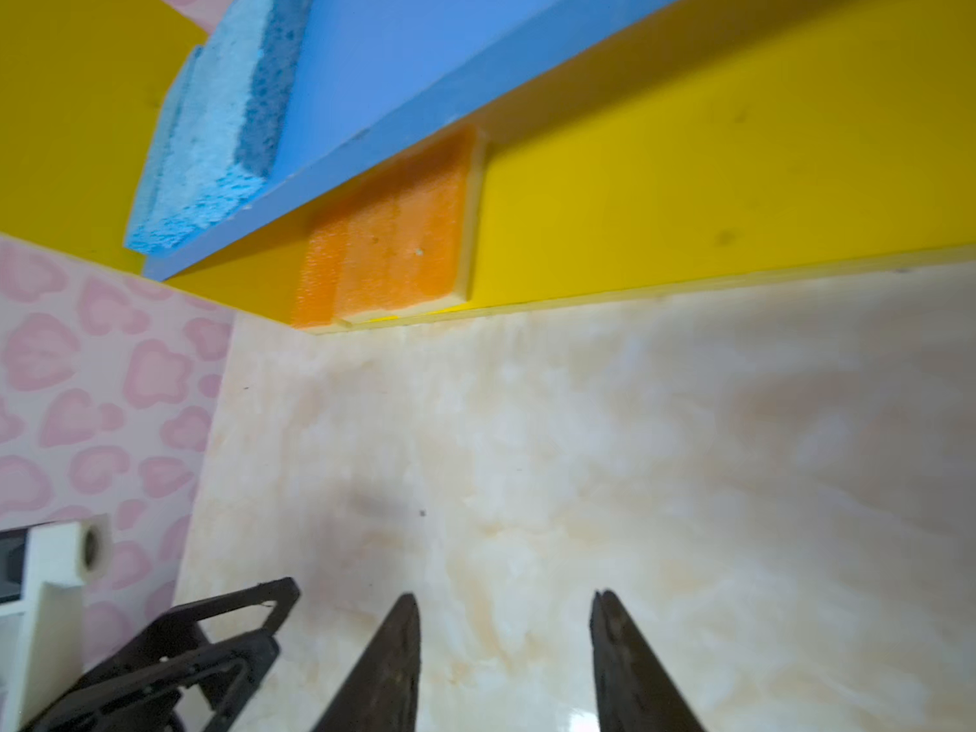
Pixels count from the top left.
Give the horizontal offset in the image from the fingertips to the orange sponge seen at (387, 262). Measure in cm.
Answer:
left 8.0 centimeters
Which way is the blue board seen at (417, 49), left or right of the gripper jaws?
Answer:
left
Is the blue sponge seen at (218, 125) further left than the gripper is? (yes/no)
Answer:
yes
